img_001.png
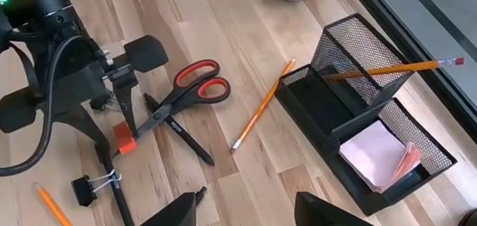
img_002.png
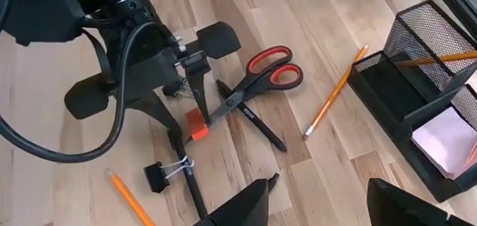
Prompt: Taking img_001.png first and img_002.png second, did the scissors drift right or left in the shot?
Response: Right.

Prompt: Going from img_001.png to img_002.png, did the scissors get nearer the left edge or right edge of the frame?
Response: Right edge.

